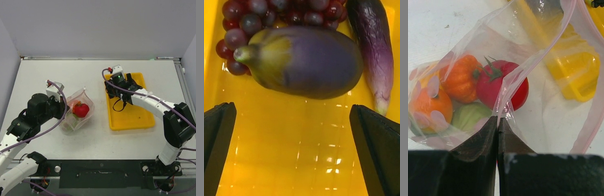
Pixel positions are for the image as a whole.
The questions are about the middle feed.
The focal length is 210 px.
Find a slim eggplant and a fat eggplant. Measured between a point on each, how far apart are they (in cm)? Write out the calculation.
Slim eggplant: pixel (372, 33), depth ≈ 24.0 cm
Fat eggplant: pixel (310, 62), depth ≈ 15.4 cm
Offset across the image ≈ 8.8 cm
Depth offset = 24.0 - 15.4 = 8.6 cm
Distance = √(offset across the image² + depth offset²) = √(8.8² + 8.6²) = 12.3 cm
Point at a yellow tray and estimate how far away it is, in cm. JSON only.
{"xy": [286, 154], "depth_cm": 25.7}
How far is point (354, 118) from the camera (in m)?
0.14
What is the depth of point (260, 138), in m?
0.25
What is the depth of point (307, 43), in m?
0.15
